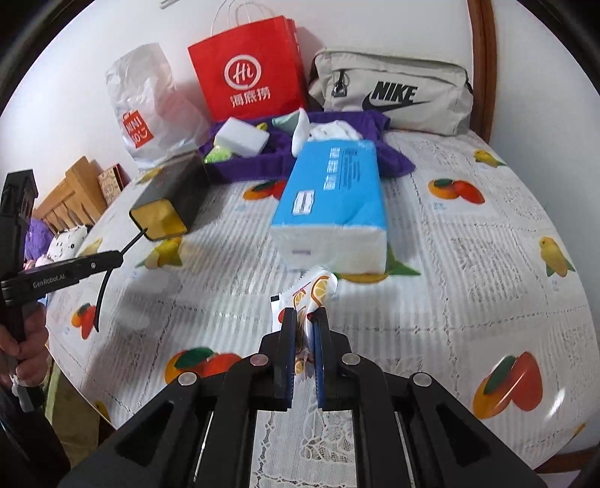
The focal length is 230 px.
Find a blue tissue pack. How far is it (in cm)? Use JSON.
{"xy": [328, 222], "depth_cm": 16.2}
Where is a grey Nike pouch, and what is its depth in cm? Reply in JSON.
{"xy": [423, 95], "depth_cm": 32.8}
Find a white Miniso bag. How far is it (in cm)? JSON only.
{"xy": [161, 126], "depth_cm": 39.5}
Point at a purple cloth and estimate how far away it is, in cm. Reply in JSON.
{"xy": [276, 161], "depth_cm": 30.0}
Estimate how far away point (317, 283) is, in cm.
12.3
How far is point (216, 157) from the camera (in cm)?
34.8
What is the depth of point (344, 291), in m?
0.187
